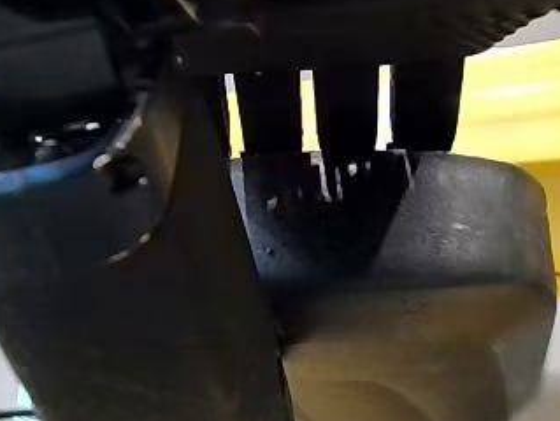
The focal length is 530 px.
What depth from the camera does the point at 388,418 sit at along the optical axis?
9.0 cm

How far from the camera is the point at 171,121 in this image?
0.058 meters

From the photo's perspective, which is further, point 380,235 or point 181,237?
point 380,235

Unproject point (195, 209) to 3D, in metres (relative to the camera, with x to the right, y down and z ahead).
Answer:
(-0.010, 0.000, 0.060)

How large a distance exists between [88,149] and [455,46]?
0.163ft

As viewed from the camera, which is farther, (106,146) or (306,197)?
(306,197)

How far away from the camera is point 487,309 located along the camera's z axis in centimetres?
7.9

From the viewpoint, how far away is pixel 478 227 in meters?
0.083

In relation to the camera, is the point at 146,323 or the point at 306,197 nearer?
the point at 146,323

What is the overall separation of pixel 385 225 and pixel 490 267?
0.017m

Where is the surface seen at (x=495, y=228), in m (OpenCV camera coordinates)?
(0.034, 0.003, 0.084)

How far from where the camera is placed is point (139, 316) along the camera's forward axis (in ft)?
0.198

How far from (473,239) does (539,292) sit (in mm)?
13

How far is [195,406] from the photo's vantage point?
0.068 m

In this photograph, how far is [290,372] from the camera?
0.271ft

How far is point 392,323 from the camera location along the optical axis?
79 millimetres

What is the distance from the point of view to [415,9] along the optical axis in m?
0.062

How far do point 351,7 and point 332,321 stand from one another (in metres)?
0.045

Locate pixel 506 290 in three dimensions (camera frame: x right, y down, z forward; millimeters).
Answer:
(34, 12, 79)

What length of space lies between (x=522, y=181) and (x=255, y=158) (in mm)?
46
